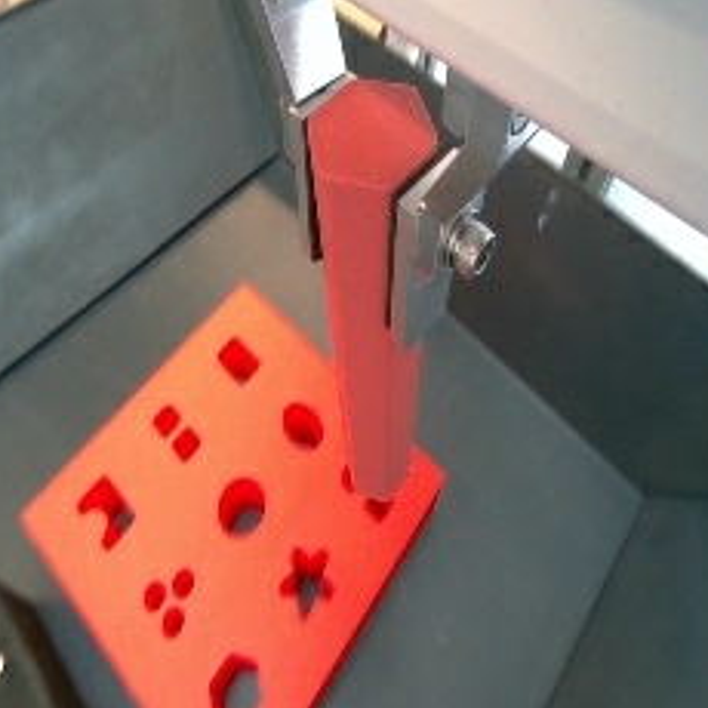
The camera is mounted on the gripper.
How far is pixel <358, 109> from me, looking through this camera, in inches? 5.1
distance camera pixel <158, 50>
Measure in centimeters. 52.3
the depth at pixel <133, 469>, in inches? 14.6
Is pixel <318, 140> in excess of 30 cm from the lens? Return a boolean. false
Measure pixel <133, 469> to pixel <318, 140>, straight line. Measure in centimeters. 31.3
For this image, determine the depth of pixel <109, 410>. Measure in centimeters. 44.6
